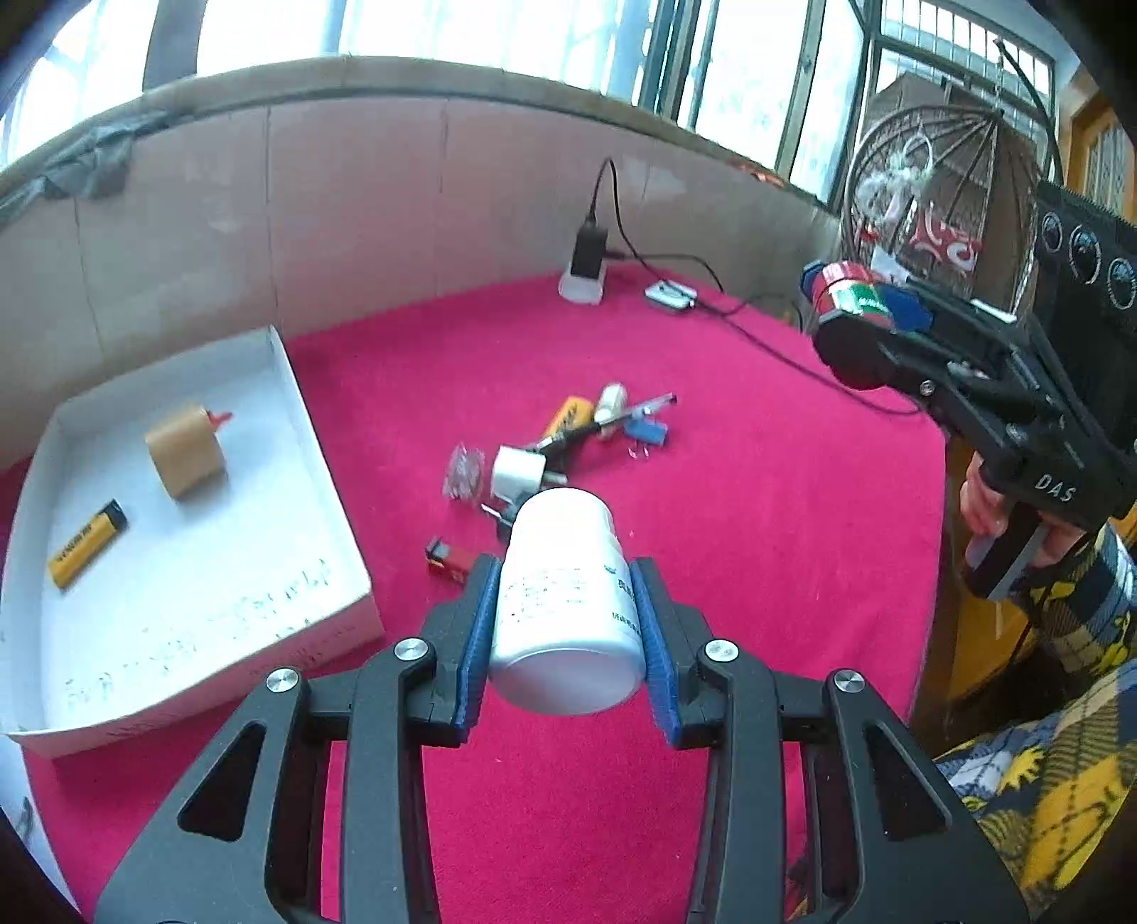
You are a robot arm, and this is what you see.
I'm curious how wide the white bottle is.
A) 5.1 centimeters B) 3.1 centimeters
B
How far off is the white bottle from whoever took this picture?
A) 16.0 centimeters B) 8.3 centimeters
B
